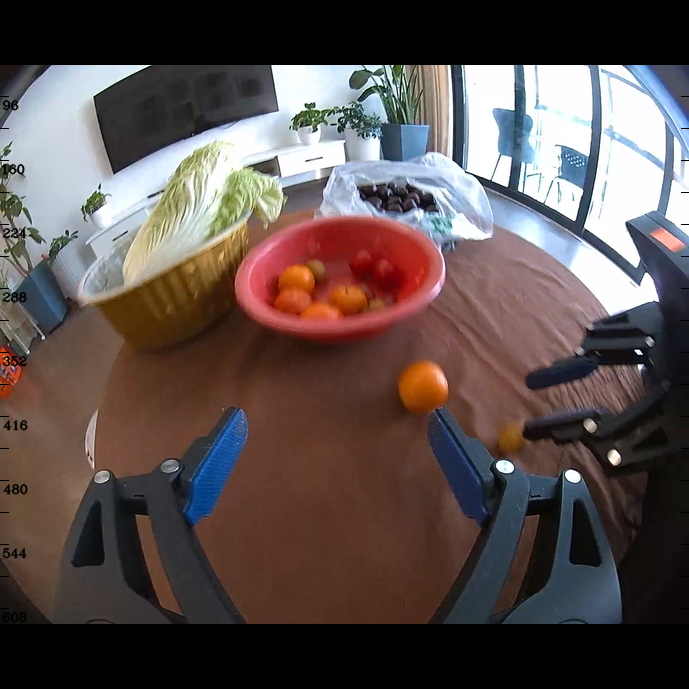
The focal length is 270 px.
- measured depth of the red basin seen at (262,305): 7.9 in.
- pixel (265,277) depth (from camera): 10.3 in.
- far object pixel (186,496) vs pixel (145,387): Pixel (145,387).
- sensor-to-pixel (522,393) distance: 7.1 in.
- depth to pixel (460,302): 10.3 in.
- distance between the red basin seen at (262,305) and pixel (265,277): 2.9 in.
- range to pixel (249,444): 7.2 in.
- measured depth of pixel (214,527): 5.4 in.
